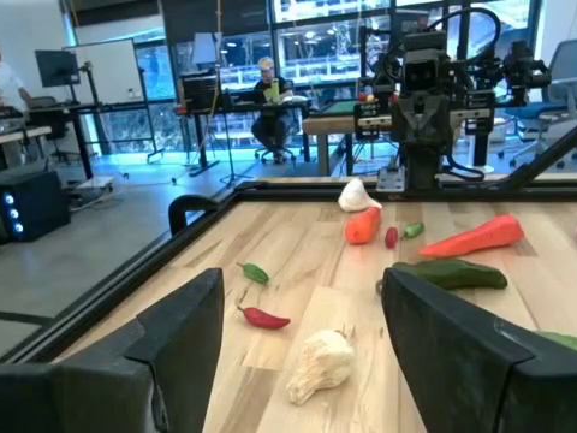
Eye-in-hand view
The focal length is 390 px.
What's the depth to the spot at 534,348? Approx. 0.2 feet.
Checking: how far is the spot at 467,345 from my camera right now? Approx. 0.2 feet.
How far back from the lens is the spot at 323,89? Approx. 13.8 feet.
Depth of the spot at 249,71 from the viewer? Approx. 14.3 feet.
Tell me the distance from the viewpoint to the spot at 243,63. Approx. 14.4 feet.
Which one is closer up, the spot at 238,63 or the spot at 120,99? The spot at 238,63.
